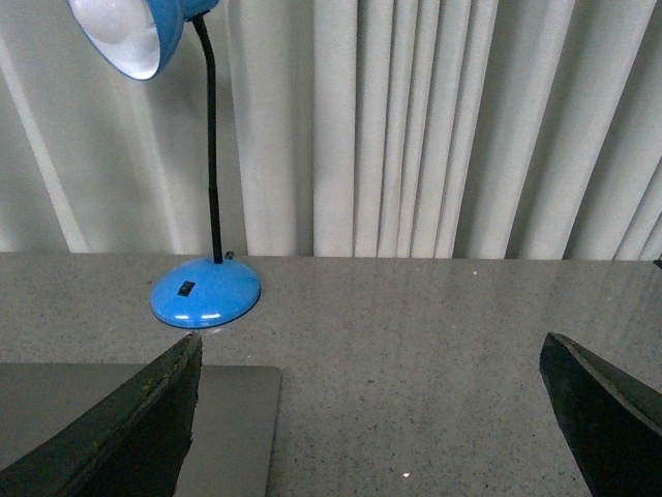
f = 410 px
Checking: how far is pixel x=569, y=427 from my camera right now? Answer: I'd say 9.0cm.
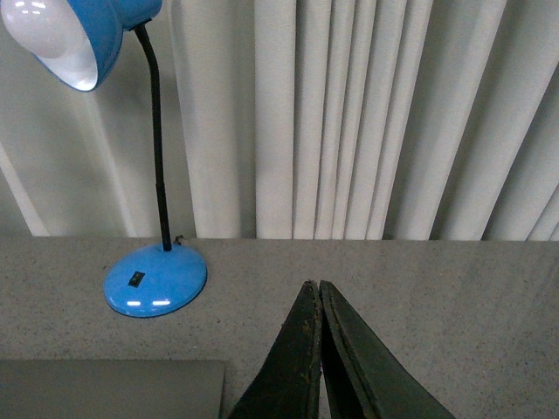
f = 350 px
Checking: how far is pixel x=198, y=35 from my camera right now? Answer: I'd say 41.1cm.
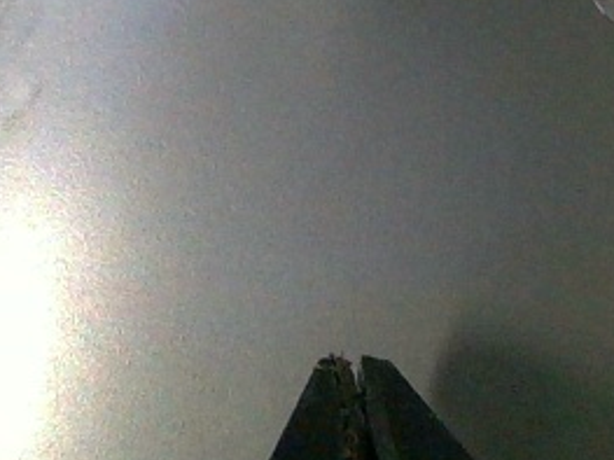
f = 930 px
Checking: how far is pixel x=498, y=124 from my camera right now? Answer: I'd say 13.2cm.
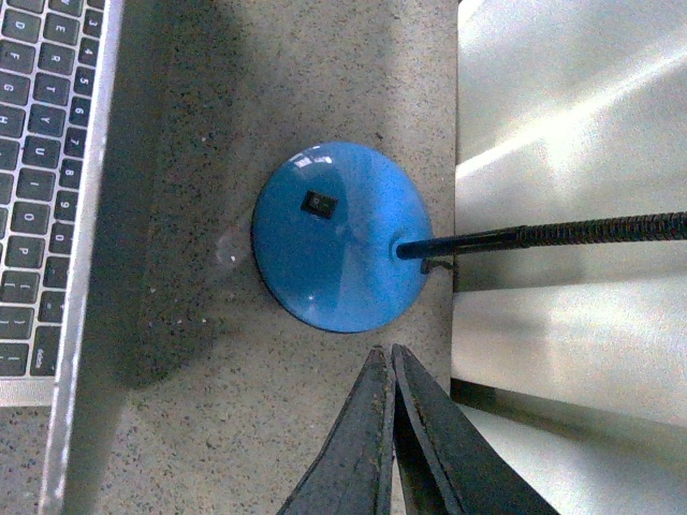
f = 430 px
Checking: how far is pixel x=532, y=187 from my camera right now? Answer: I'd say 30.0cm.
